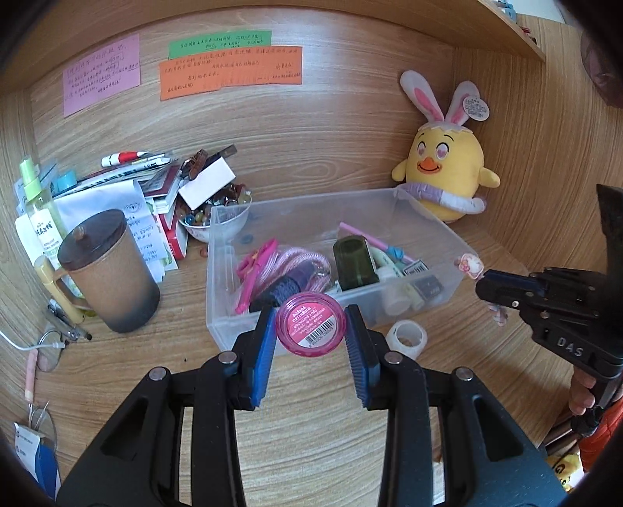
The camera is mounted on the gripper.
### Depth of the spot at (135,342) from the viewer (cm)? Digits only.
19.7

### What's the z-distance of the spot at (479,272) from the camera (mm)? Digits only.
157

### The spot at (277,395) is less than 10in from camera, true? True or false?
True

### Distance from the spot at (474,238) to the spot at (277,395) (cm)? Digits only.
40.2

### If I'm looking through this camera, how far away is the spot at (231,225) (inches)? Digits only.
11.2

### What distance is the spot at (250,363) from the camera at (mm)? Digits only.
72

